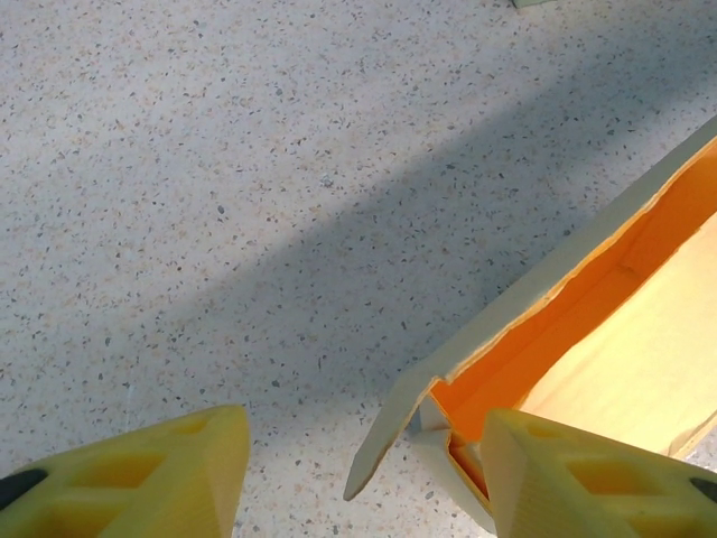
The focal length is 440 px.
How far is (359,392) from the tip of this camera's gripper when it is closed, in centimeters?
13.3

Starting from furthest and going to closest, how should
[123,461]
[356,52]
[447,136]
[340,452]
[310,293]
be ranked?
[356,52] > [447,136] > [310,293] > [340,452] > [123,461]

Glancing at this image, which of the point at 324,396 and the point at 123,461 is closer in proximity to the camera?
the point at 123,461

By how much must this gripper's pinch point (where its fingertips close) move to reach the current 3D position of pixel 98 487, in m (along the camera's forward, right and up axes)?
(-0.030, -0.039, 0.002)

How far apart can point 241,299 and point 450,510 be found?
14.9cm

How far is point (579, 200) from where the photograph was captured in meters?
0.245

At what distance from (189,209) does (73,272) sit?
0.076m

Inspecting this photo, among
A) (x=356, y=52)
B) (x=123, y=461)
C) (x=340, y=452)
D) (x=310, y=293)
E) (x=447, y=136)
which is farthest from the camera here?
(x=356, y=52)

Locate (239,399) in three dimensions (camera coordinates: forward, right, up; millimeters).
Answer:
(225, -62, -68)

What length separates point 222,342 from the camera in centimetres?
23.3

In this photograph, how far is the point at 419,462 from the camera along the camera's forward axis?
0.212 m

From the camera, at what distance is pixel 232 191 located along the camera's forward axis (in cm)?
25.8

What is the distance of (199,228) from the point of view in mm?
253

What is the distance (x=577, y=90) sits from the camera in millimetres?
264

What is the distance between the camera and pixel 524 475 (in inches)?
2.76

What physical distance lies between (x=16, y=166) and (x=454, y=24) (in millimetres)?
294

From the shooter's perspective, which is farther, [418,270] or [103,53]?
[103,53]

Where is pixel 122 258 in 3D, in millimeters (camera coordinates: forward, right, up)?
(250, -136, 6)

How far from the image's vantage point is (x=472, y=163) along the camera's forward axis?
0.835ft

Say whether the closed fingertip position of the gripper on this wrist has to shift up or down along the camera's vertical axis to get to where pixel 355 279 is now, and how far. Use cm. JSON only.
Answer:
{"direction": "up", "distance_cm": 2.8}

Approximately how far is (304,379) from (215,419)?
148 millimetres

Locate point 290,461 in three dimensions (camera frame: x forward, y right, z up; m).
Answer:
(0.215, -0.034, -0.095)

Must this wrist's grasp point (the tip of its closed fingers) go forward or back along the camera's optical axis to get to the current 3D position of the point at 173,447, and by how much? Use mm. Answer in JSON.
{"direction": "back", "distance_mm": 22}

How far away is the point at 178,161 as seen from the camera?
0.266 metres

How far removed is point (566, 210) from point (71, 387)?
0.287 meters

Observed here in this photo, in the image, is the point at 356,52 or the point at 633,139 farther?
the point at 356,52

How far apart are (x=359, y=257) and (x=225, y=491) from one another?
17.0 centimetres
